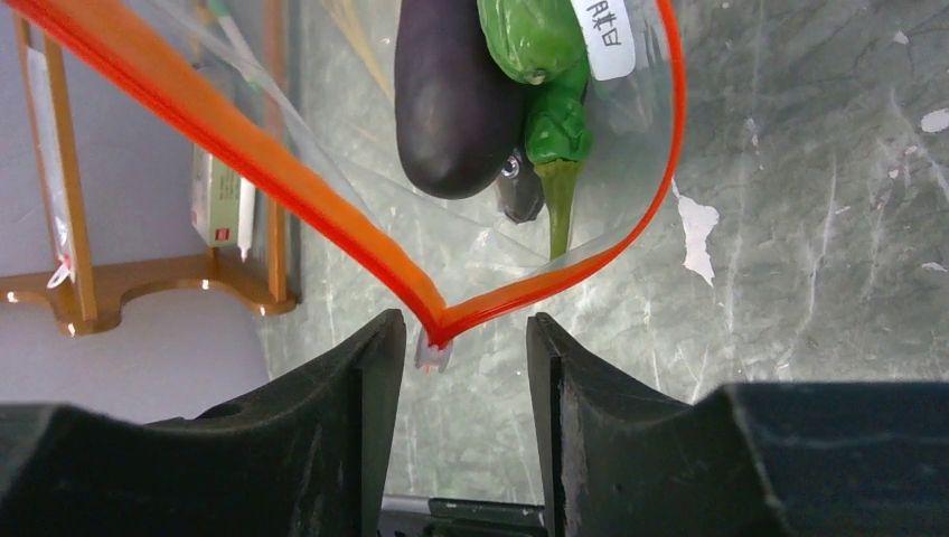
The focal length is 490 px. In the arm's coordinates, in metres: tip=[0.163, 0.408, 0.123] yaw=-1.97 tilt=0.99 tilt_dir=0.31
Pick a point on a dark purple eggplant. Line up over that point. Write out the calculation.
Dark purple eggplant: at (459, 100)
Going straight down, the gripper lands at: (464, 327)
Offset right in the picture ≈ -0.018 m
Offset up in the picture ≈ 0.069 m
Picture right, in the arm's axes = (cos(yaw), sin(yaw)) = (cos(-1.97), sin(-1.97)) = (-0.389, -0.921)
Picture up, in the arm's axes = (-sin(yaw), cos(yaw)) = (0.921, -0.389)
Move = offset right * picture right + offset up * picture up = -0.018 * (-0.389, -0.921) + 0.069 * (0.921, -0.389) = (0.071, -0.010) m
Target = tip + move = (0.163, 0.408) + (0.071, -0.010) = (0.234, 0.398) m
Distance to move = sqrt(0.071^2 + (-0.010)^2) = 0.072 m
Lined up before moving (within 0.02 m)? 0.072 >= 0.02, so no
